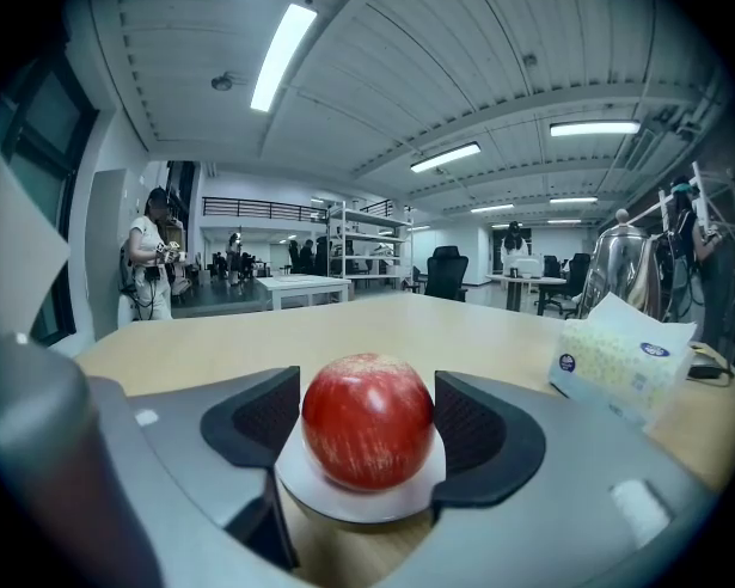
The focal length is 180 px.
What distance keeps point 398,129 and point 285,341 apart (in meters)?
3.071

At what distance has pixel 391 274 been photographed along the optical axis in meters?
3.978

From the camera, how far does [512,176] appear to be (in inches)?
104.64

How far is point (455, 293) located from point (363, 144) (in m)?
2.705

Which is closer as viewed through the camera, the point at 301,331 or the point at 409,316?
the point at 301,331

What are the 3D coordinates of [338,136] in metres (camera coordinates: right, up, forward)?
(-0.438, 2.404, 2.200)

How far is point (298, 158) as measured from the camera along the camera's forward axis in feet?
8.942

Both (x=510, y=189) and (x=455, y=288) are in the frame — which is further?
(x=510, y=189)

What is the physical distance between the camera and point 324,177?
10.570 feet

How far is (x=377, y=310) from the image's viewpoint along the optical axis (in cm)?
52.3

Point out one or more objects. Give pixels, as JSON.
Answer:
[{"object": "red apple", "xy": [368, 420]}]

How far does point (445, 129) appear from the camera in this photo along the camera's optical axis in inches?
71.83

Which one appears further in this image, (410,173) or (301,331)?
(410,173)

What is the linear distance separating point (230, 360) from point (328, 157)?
367.9 centimetres

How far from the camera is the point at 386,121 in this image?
1872 millimetres

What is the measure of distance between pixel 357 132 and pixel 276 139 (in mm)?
1268

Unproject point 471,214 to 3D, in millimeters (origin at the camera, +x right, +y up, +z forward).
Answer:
(2917, 2198, 4384)

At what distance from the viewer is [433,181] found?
3676 millimetres
